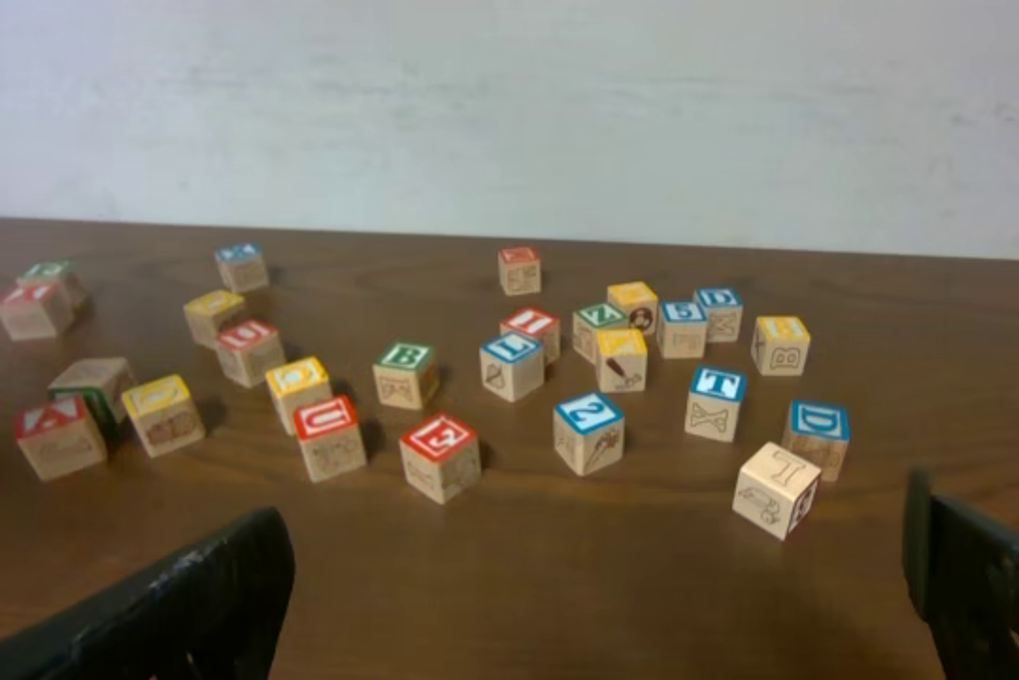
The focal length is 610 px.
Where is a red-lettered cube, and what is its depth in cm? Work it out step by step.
Location: (438, 446)
Edges: (408, 477), (476, 437)
Size in the image = √((476 − 408)² + (477 − 437)²) = 79 px
Real size ≈ 4.3 cm
Depth = focal length × real size / size in the image = 610 × 4.3 / 79 = 33.2 cm
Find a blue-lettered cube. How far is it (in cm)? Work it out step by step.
Location: (589, 422)
Edges: (576, 399), (603, 466)
Size in the image = √((603 − 576)² + (466 − 399)²) = 72 px
Real size ≈ 4.0 cm
Depth = focal length × real size / size in the image = 610 × 4.0 / 72 = 33.9 cm
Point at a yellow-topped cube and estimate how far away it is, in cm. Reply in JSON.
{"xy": [300, 388], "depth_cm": 35.3}
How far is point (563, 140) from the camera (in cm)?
57.4
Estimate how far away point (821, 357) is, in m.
0.45
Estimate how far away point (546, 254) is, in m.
0.59
